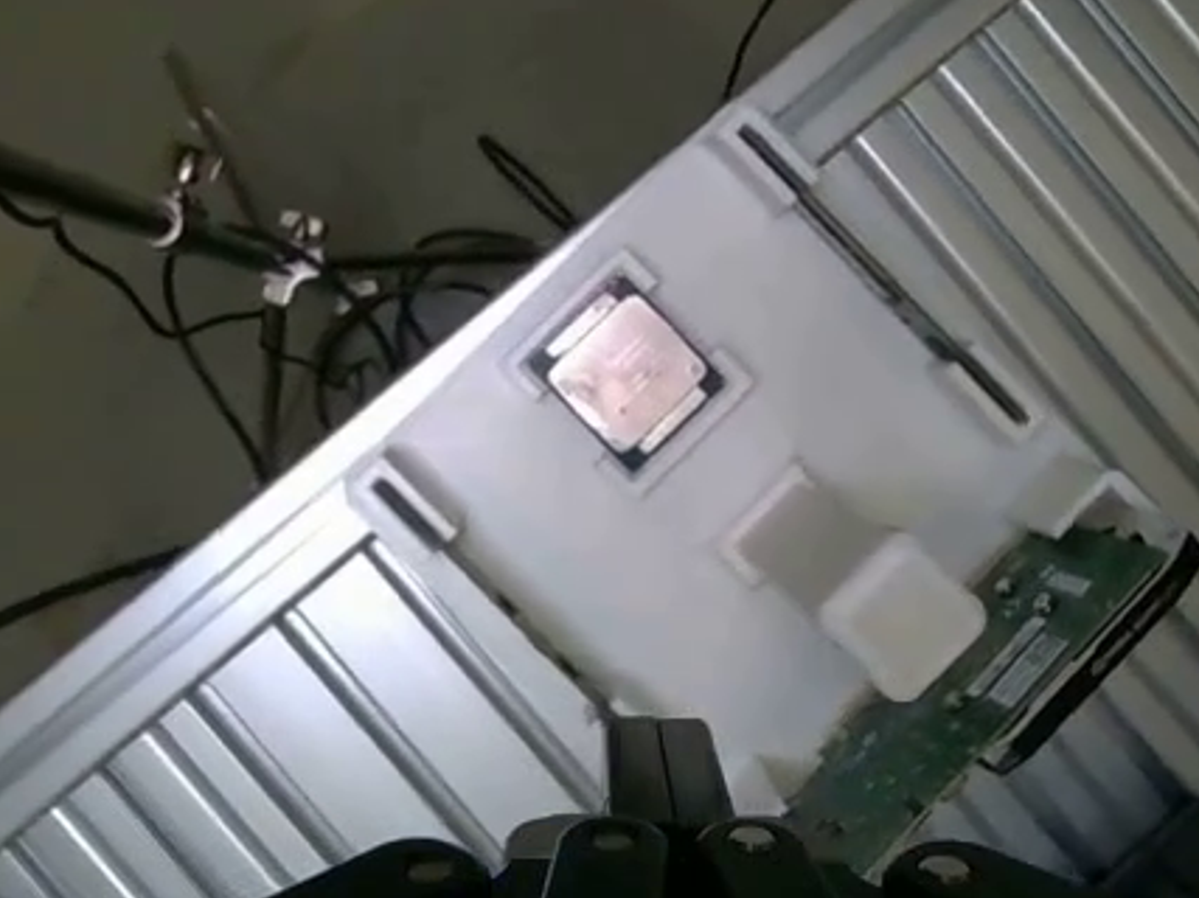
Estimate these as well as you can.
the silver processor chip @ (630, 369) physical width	5.3 cm.
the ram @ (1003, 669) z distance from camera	32.5 cm.
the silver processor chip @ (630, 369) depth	36.7 cm.
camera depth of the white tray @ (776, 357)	38.2 cm.
